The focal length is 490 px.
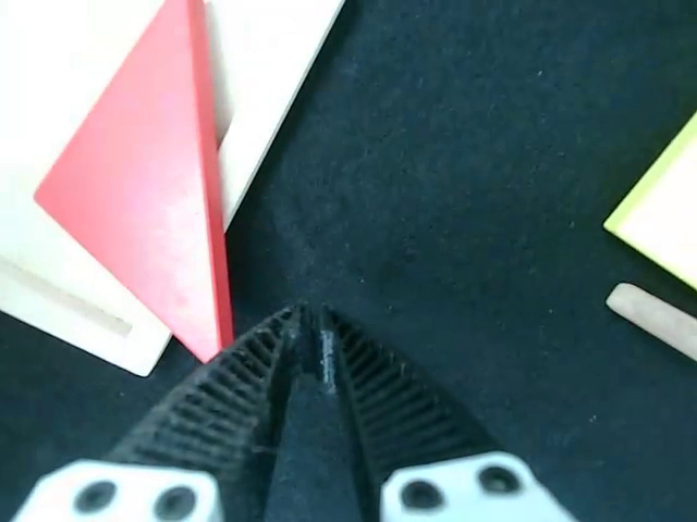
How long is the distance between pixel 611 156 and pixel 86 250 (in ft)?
0.460

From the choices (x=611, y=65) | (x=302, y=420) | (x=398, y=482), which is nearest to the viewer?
(x=398, y=482)

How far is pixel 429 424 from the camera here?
0.292 feet

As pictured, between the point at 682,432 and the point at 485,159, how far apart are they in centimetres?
11.3

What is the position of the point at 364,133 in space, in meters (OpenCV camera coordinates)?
(0.006, -0.031, 0.129)

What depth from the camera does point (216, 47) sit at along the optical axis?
0.399 feet

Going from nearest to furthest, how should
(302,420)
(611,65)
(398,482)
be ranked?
1. (398,482)
2. (611,65)
3. (302,420)

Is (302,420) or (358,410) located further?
(302,420)

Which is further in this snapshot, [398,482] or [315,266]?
[315,266]

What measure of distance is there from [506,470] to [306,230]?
8.0cm

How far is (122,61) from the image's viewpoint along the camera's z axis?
122 millimetres

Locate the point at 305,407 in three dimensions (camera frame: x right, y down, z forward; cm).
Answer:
(-1.2, 4.8, 15.5)

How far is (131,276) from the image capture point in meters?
0.132

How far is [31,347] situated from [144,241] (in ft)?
0.181

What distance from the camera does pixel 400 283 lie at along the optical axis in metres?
0.142

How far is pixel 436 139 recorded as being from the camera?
0.129 metres

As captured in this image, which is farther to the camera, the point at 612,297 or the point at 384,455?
the point at 612,297

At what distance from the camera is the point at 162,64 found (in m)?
0.117

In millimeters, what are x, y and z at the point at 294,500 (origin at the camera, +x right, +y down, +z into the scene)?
(-16, 83, 167)

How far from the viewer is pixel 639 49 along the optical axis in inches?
4.82

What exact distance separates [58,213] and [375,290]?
87mm

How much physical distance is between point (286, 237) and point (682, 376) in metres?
0.128

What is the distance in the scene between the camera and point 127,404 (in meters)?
0.155
